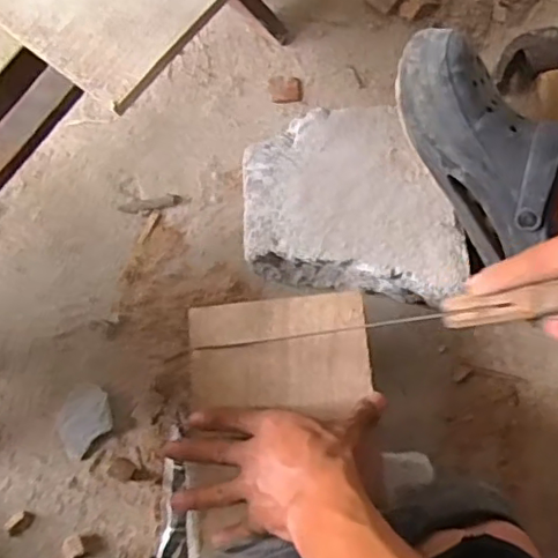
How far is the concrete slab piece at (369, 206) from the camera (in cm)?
64.7
